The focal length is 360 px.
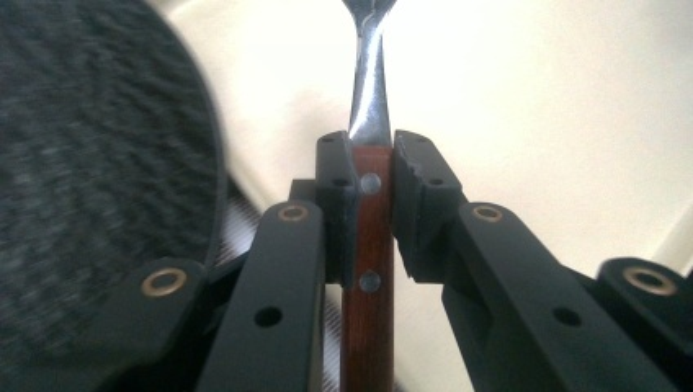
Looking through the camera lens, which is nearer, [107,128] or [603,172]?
[107,128]

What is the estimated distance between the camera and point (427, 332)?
0.15 metres

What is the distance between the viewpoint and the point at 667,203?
206 mm

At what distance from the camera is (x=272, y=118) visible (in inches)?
6.41

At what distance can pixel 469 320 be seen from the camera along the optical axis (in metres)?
0.07

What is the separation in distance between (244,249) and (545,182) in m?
0.16

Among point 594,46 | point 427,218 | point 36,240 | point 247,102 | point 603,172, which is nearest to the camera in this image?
point 427,218

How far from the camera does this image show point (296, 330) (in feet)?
0.17

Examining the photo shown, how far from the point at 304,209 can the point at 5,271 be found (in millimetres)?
115

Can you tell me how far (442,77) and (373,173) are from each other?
0.361ft

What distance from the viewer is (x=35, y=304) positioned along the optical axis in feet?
0.39

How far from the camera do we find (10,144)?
0.424 feet

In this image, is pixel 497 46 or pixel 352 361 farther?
pixel 497 46

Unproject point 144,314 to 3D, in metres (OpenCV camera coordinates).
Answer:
(-0.032, 0.019, 0.056)

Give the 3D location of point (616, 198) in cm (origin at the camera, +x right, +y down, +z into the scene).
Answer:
(15.1, 0.1, 19.7)

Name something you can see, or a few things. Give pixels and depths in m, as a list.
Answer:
- red-brown wooden handle [370, 270]: 0.100 m
- plate [90, 164]: 0.132 m

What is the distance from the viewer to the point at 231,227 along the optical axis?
15.0 centimetres

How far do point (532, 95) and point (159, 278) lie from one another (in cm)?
20.7
